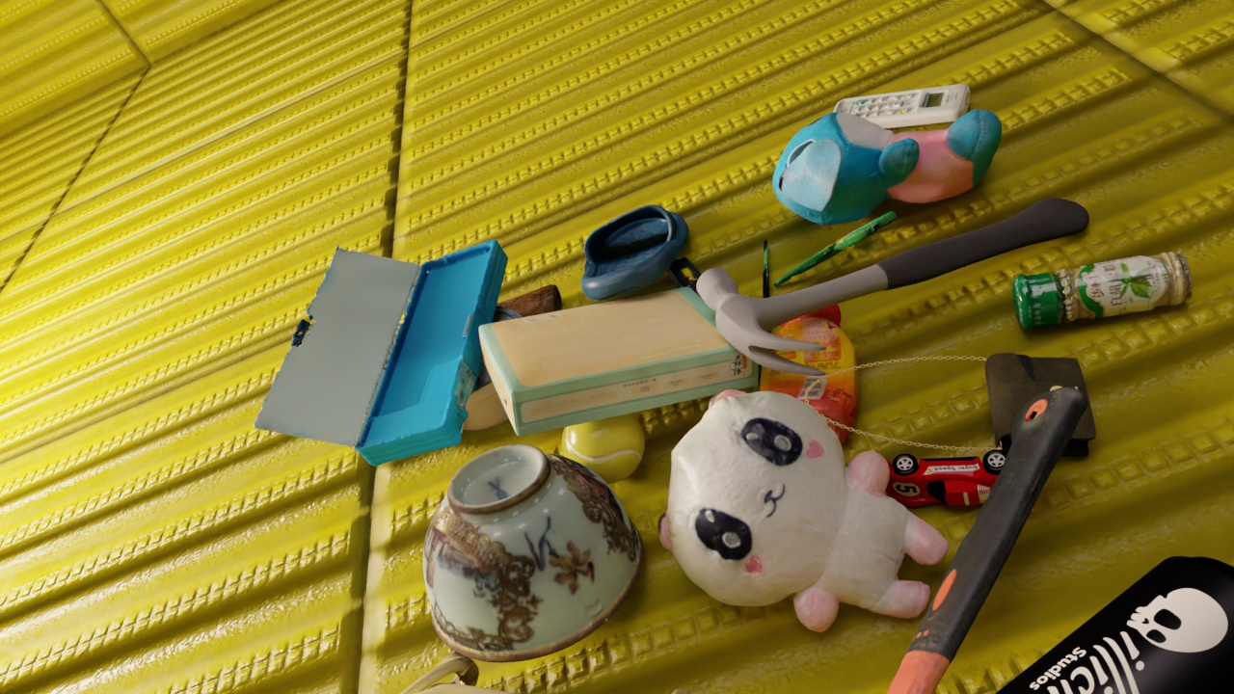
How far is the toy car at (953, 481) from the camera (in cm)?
56.7
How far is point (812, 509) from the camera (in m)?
0.513
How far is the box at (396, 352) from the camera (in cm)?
79.9
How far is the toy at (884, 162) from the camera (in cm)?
79.0
